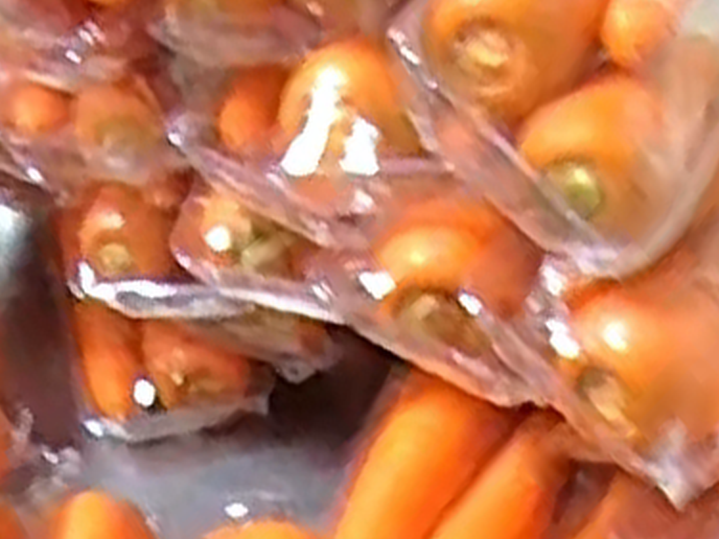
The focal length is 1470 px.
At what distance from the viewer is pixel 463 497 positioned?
22.18 inches

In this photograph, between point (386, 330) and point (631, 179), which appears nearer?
point (631, 179)

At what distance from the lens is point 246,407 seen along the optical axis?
2.325 feet

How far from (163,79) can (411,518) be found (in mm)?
204

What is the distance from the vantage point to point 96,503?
1.995ft

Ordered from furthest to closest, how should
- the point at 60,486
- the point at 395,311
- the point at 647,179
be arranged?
the point at 60,486
the point at 395,311
the point at 647,179

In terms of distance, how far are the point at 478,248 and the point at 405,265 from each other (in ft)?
0.089

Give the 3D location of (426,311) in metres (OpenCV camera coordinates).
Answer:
(0.021, 0.013, 0.459)

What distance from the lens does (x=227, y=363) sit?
69.6 centimetres

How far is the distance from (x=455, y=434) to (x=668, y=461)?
0.182 meters

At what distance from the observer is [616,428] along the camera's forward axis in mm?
425

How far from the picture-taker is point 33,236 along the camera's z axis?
0.810 metres

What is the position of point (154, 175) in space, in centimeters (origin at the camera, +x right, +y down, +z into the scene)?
(-8.5, -3.9, 61.6)

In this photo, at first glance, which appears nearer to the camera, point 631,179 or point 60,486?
point 631,179

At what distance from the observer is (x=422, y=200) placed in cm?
46.5

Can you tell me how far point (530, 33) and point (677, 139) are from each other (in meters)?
0.056

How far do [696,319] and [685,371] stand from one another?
0.016 m

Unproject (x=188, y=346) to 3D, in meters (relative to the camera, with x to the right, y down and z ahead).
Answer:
(-0.079, 0.036, 0.688)

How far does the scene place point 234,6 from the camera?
1.770ft

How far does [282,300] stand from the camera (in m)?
0.562

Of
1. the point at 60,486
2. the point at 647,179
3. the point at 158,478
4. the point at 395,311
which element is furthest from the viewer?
the point at 158,478

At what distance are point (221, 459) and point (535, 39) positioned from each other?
349 mm

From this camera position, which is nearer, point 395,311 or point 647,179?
point 647,179
